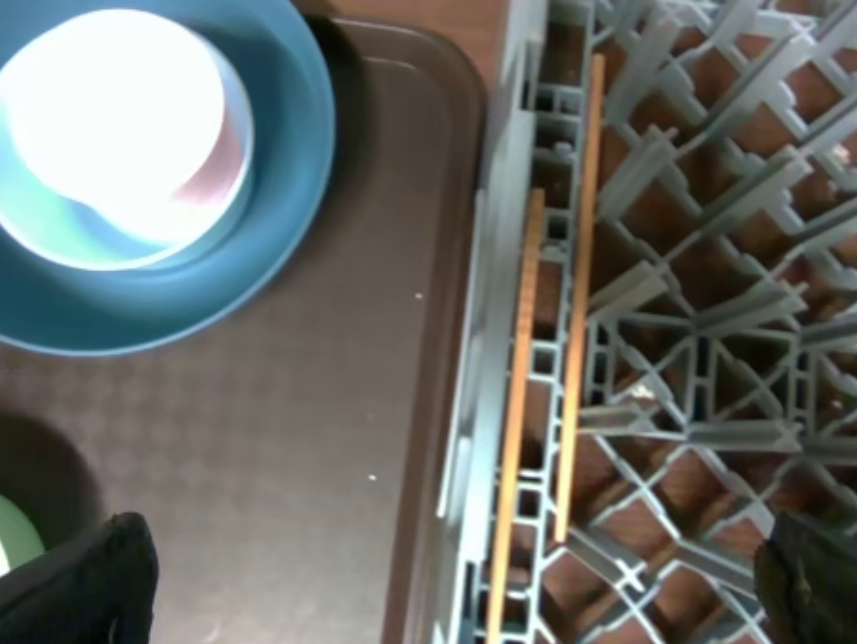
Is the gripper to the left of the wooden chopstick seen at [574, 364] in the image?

yep

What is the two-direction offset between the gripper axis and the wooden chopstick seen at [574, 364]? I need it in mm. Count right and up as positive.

58, -59

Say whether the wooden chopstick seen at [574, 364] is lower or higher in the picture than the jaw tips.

higher

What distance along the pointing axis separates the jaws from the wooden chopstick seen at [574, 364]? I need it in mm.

185

